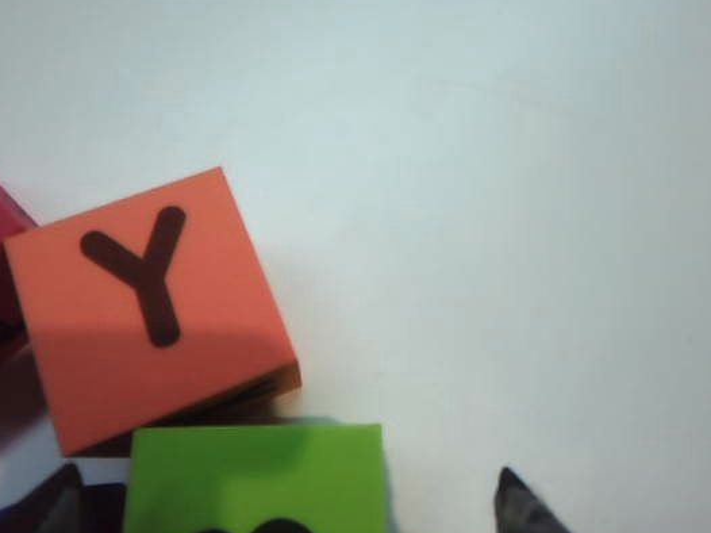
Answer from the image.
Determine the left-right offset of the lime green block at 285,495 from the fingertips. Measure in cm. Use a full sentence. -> Lining my fingers up with the lime green block at 285,495 takes a sideways move of 0.3cm to the left.
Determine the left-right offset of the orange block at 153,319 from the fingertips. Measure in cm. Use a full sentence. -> Lining my fingers up with the orange block at 153,319 takes a sideways move of 3.3cm to the left.
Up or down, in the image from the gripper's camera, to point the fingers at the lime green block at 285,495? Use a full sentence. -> To line up on the lime green block at 285,495, the camera view shows the gripper should go down.
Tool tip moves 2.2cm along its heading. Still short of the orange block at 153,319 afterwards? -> yes
